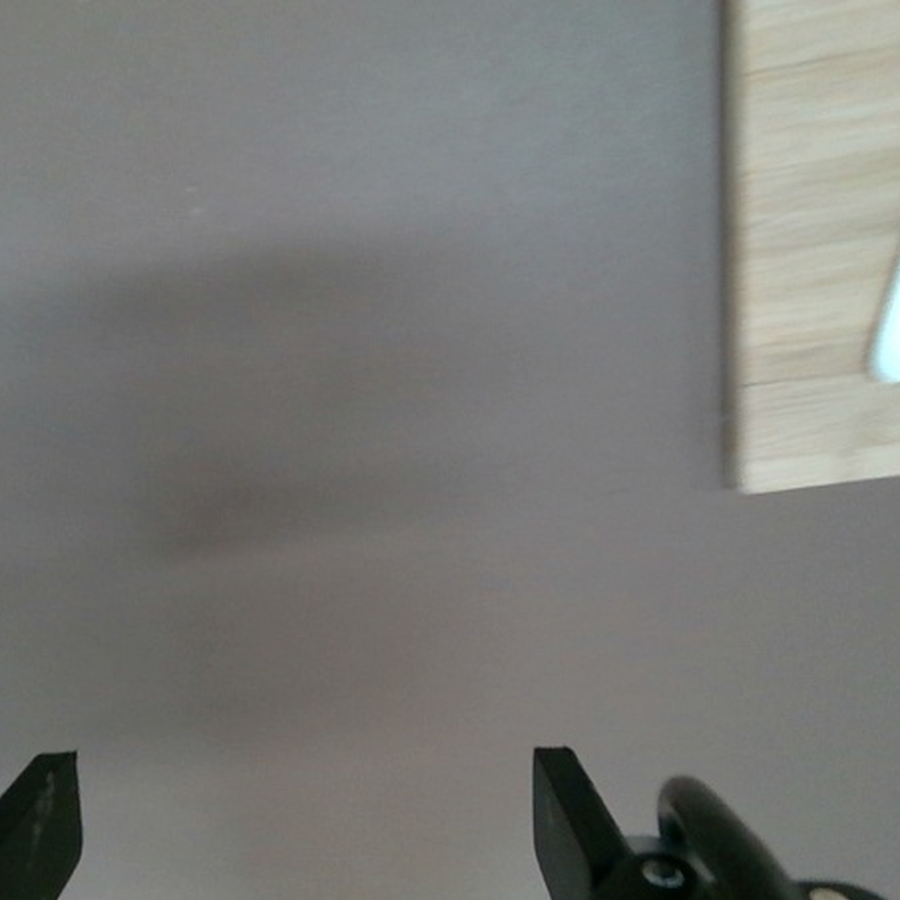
From where this photo was taken, how far away is the wooden cutting board located at x=823, y=70? In millimeters, please. 314 millimetres
Where do I need to move, side to side and up and down, to be pointing at the wooden cutting board located at x=823, y=70? In millimeters, please. Right by 205 millimetres / up by 210 millimetres
